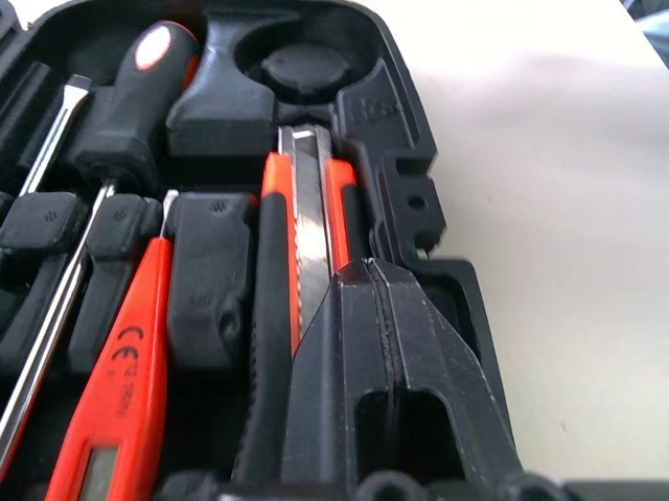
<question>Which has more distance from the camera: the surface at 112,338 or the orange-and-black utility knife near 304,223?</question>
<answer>the orange-and-black utility knife near 304,223</answer>
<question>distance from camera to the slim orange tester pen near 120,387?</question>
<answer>7.7 cm</answer>
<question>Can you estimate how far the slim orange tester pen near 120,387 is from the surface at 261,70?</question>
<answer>13.7 cm</answer>
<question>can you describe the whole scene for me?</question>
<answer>an open black tool case fills the left and middle of the view, with screwdrivers and a slim orange-red tester on the left and an orange and black utility knife near the middle. dark gripper jaws reach in from the bottom, partly in front of the knife. the right side is mostly a plain, pale surface.</answer>
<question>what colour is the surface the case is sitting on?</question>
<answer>it's white or off-white.</answer>
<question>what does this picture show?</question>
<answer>it's a close-up of a black molded tool case holding a utility knife, screwdrivers and a slim orange-red tester, with dark gripper jaws in front.</answer>
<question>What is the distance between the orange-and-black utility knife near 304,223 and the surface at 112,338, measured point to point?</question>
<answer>5.4 cm</answer>
